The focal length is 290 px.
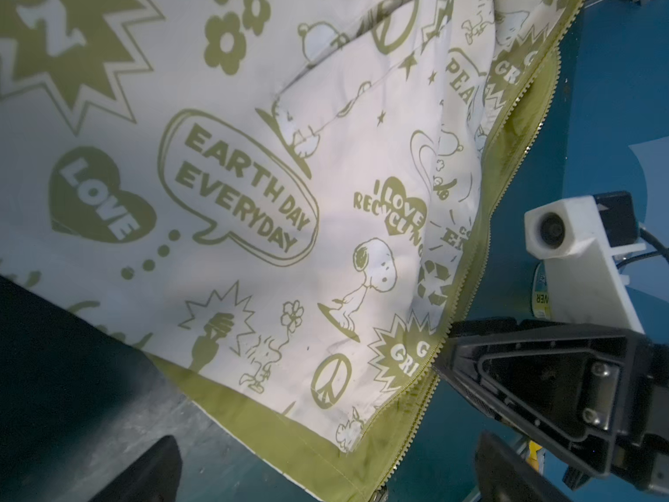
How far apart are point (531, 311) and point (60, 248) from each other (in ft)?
1.729

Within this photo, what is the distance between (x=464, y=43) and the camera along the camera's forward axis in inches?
7.75

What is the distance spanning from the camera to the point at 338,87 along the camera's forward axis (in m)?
0.122

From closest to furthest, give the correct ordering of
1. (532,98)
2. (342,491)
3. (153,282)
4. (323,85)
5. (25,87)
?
(25,87)
(153,282)
(323,85)
(342,491)
(532,98)

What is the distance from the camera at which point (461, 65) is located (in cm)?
20.2

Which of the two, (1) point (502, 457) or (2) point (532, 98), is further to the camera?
(2) point (532, 98)

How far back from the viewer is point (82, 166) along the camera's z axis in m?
0.080

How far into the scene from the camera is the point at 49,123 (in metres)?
0.075

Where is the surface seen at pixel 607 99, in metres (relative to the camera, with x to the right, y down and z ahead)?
(0.461, -0.238, 0.540)

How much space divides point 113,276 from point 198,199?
3.4cm

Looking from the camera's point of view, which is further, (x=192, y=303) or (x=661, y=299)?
(x=661, y=299)

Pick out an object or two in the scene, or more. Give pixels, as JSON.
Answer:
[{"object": "zipper strip", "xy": [475, 260]}]

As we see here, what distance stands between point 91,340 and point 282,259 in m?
0.071

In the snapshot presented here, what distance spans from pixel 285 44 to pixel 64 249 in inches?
3.60

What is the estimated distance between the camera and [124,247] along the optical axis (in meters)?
0.087

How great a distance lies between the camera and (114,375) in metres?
0.099

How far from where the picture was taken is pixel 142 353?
0.105m

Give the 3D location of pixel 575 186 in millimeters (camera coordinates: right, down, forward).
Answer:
(432, -105, 555)
